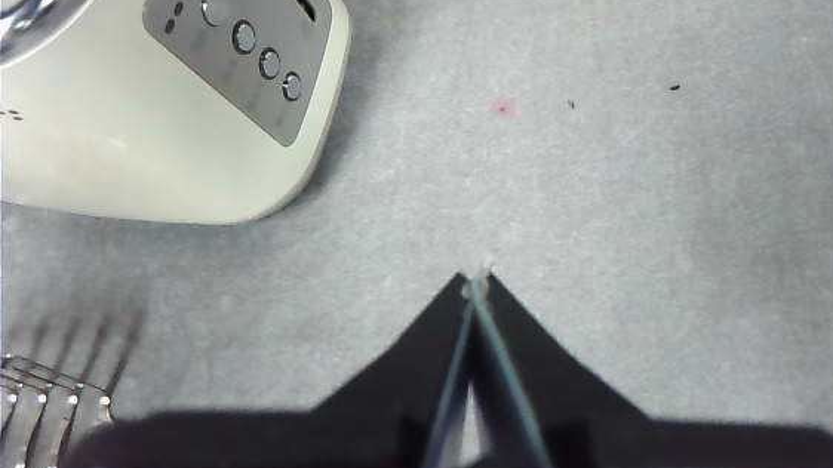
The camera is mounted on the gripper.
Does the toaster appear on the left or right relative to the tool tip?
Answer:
Left
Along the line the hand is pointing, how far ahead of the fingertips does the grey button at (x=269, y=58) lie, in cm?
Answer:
Roughly 17cm
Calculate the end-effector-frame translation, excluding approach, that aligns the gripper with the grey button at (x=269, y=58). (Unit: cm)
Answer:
9cm left / 1cm up
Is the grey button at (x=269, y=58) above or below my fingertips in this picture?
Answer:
Above
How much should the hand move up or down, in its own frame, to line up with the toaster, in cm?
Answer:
3cm up
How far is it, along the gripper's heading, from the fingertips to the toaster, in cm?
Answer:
Roughly 13cm
